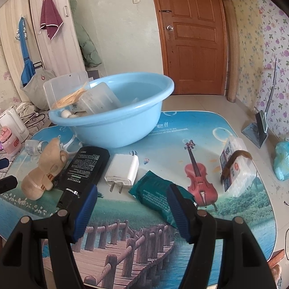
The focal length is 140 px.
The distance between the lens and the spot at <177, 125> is 28.8 centimetres.
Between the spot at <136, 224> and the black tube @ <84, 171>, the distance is 10.5 centimetres.
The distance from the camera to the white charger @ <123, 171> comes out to 17.6 centimetres.
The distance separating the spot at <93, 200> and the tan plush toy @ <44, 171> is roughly 13.2 centimetres.
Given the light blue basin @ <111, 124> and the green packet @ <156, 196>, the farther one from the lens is the light blue basin.
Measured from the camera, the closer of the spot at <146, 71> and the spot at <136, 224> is the spot at <136, 224>.
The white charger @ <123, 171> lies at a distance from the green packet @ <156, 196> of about 5.4 centimetres.
